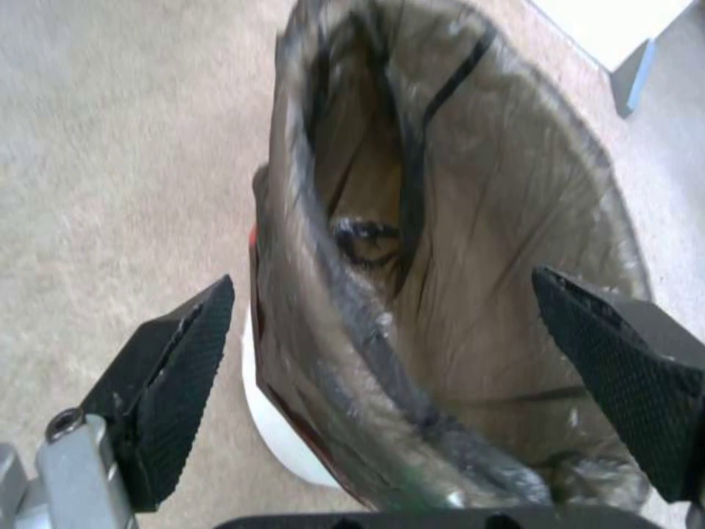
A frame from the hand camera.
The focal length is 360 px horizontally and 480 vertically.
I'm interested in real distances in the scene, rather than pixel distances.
1. Please estimate how far the spot at pixel 36,151 lies from the spot at pixel 46,375. Reply in plain English.
Going straight from the spot at pixel 36,151 to the spot at pixel 46,375 covers 6.7 inches.
2. depth of the spot at pixel 130,163
Reply in plain English.
In this image, the depth of the spot at pixel 130,163 is roughly 15.3 inches.
3. how much further back is the spot at pixel 216,193 compared to the spot at pixel 46,375
Reply in plain English.
Taking the spot at pixel 46,375 as the reference, the spot at pixel 216,193 is farther away by 4.8 inches.
4. Estimate the real-world distance between the spot at pixel 186,134 and the spot at pixel 216,193. Reply in plain English.
A string stretched from the spot at pixel 186,134 to the spot at pixel 216,193 would measure 2.7 inches.
5. Is the distance from the camera to the spot at pixel 36,151 greater than the distance to the spot at pixel 206,135? Yes or no?
No.
6. So how far away from us is the spot at pixel 186,134 in this picture? Reply in plain English.
As far as I can tell, the spot at pixel 186,134 is 16.9 inches from the camera.
